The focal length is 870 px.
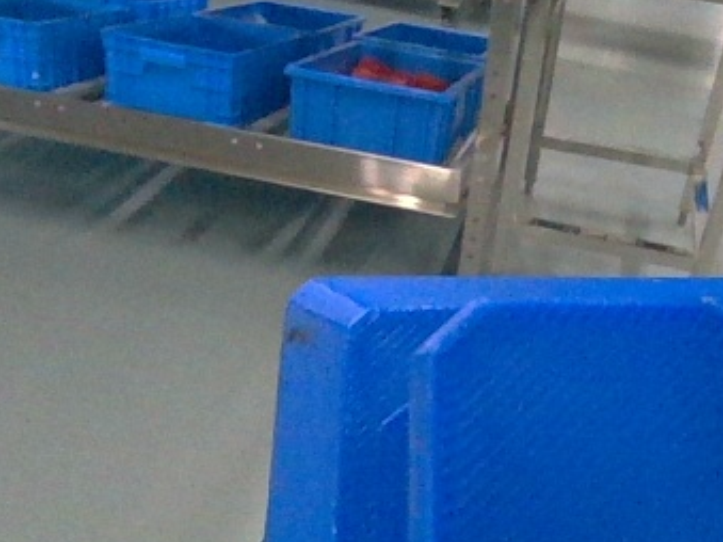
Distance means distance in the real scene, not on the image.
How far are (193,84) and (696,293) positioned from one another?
1981 mm

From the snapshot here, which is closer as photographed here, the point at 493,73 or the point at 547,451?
the point at 547,451

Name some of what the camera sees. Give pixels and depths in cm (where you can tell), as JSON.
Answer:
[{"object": "bottom shelf", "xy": [158, 139]}, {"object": "blue bin", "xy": [203, 58], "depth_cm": 193.4}]

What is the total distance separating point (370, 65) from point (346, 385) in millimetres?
2224

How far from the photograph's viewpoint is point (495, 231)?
6.736 ft

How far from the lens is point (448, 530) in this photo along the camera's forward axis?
5.9cm

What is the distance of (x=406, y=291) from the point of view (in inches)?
2.99

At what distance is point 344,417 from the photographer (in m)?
0.065

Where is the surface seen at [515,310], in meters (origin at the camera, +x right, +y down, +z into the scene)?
(0.012, 0.003, 0.066)

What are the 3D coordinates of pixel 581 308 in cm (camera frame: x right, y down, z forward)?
(1.7, 0.3, 6.6)

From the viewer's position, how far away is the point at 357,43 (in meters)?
2.237

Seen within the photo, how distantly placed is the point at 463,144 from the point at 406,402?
1.968 meters

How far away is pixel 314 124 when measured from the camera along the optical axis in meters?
1.884

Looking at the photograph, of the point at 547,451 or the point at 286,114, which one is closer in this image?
the point at 547,451

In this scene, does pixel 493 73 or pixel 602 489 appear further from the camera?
pixel 493 73

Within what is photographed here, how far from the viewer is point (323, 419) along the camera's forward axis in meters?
0.067

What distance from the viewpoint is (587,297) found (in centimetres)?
6.7

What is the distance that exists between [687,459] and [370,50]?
2.261 meters
